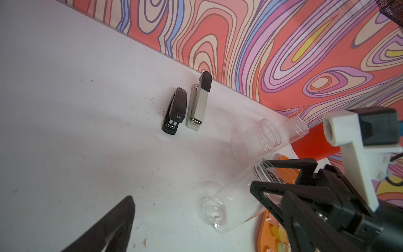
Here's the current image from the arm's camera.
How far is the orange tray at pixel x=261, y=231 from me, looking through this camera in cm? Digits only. 26.6
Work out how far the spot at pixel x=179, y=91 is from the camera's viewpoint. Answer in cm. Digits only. 31.0
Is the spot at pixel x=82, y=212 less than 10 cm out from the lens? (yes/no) no
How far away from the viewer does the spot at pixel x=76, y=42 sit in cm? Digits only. 28.0
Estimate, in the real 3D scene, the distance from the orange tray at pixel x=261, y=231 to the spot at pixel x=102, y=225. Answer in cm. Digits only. 29.3
